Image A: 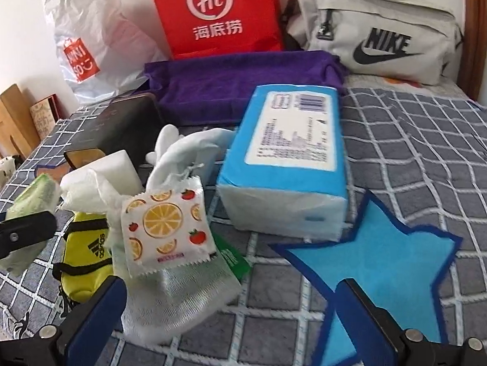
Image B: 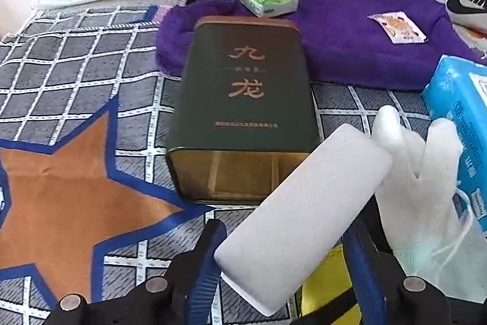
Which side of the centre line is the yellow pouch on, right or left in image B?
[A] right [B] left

A

